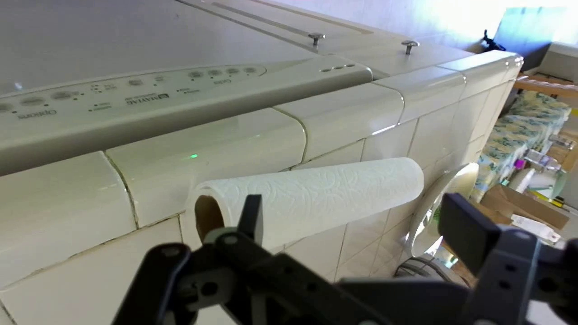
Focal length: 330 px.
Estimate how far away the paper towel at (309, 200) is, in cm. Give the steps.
Actual size: about 5.6 cm
Endpoints: (306, 169), (314, 234)
Size in pixels = sqrt((314 - 306)^2 + (234 - 169)^2) = 65 px
Distance = focal length * actual size / size in pixels = 330 * 5.6 / 65 = 28.4 cm
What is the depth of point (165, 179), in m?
0.227
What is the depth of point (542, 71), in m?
3.234
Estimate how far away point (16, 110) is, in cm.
26.2
